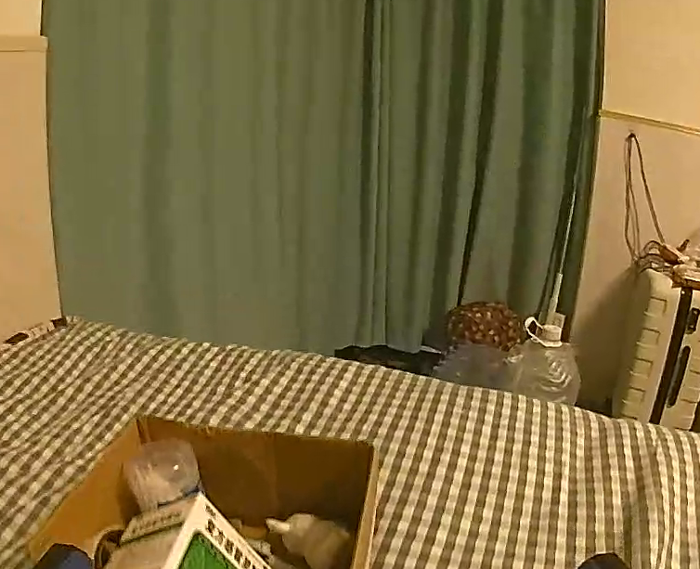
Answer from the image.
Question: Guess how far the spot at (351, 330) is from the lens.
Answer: The spot at (351, 330) sits about 98.0 in away.

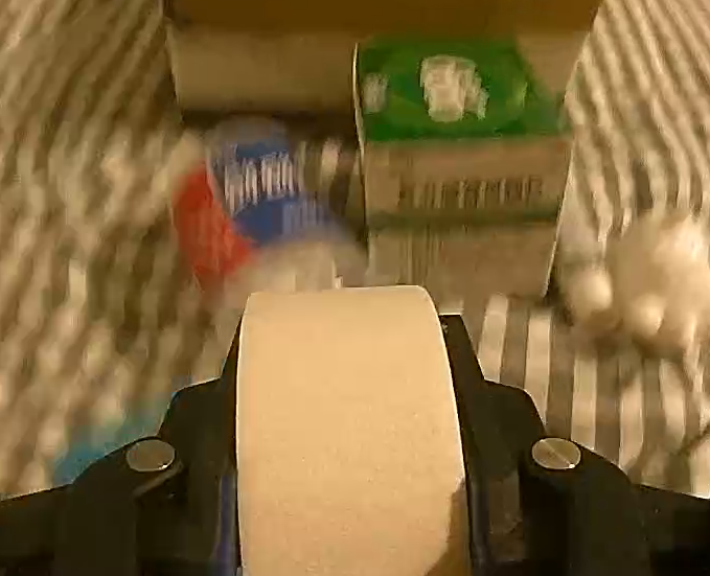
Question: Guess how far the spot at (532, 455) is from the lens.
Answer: The spot at (532, 455) sits about 3.3 in away.

